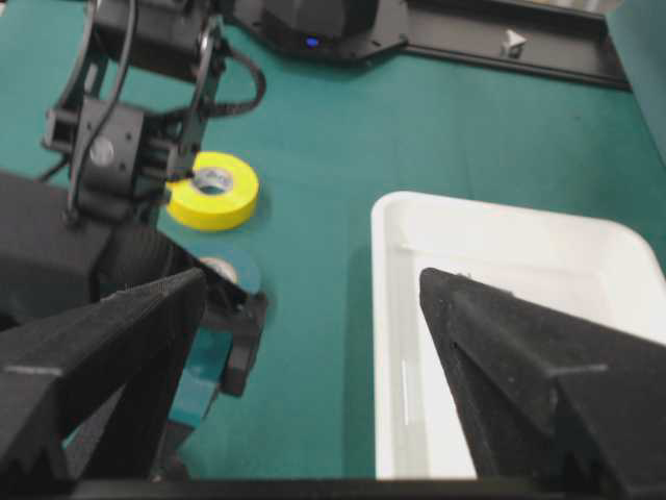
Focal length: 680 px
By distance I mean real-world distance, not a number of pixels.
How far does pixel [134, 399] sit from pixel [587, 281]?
476 millimetres.

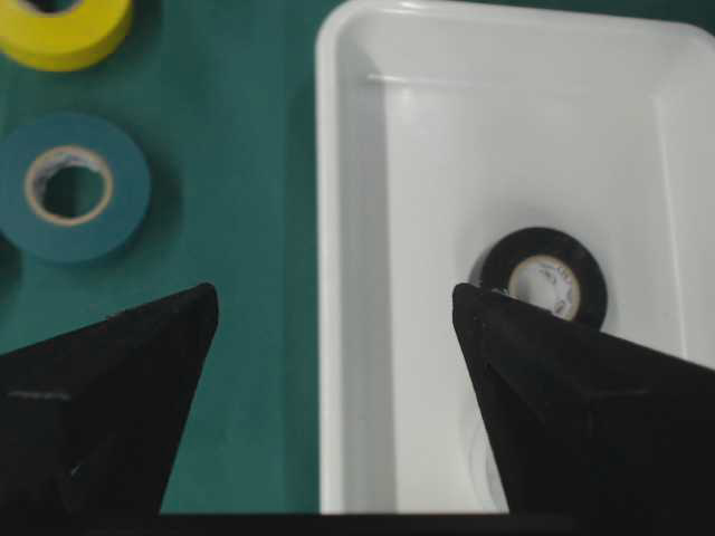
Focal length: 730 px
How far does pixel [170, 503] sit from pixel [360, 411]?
95 millimetres.

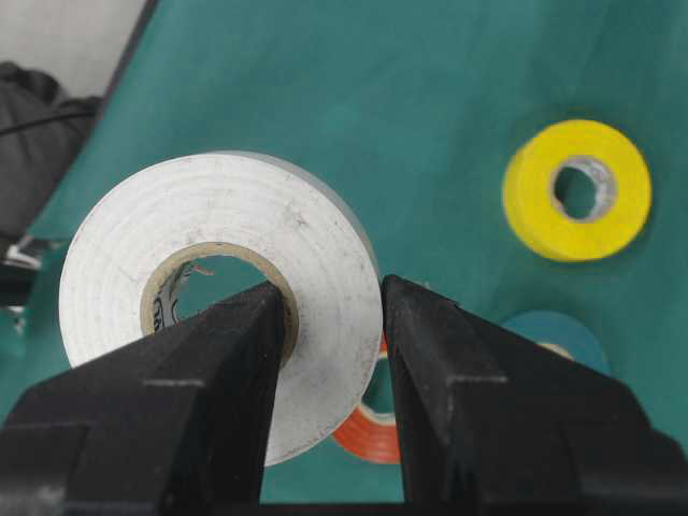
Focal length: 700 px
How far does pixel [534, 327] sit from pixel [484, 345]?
264 millimetres.

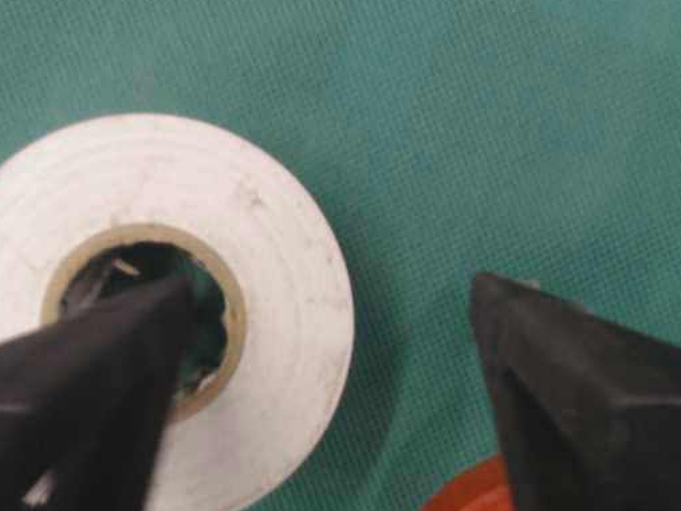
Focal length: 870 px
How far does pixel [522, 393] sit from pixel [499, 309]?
13 millimetres.

